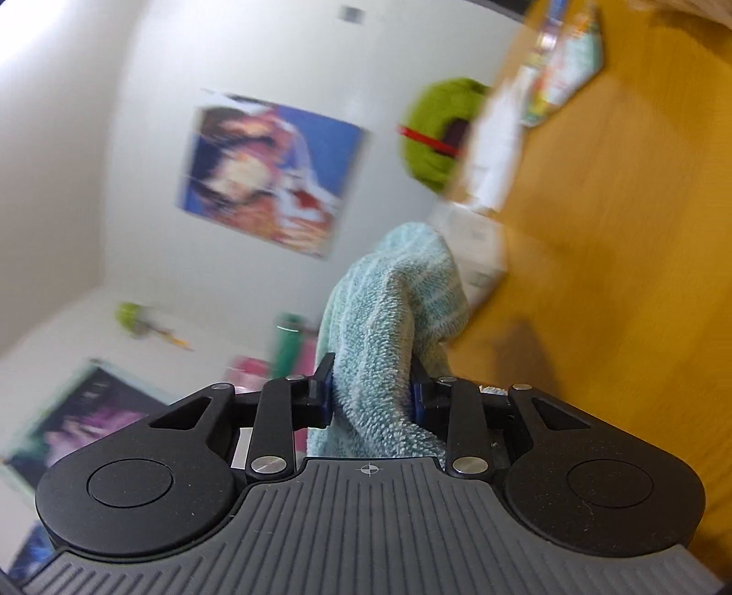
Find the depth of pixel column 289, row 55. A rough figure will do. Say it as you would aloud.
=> One hundred thirty-six centimetres
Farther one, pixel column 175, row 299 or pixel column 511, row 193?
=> Pixel column 175, row 299
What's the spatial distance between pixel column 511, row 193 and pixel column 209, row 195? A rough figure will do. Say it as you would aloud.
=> One hundred seventy-four centimetres
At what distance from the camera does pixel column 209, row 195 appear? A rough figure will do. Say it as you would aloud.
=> One hundred sixty-seven centimetres
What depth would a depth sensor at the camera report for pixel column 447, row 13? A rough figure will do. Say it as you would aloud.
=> One hundred twenty-two centimetres
